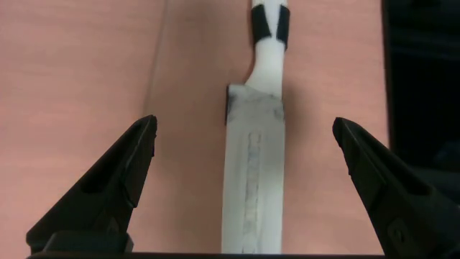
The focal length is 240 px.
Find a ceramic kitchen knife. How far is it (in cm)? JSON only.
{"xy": [251, 173], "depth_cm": 15.7}
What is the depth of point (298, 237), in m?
0.16
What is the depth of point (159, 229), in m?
0.16
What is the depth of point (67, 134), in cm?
16.9
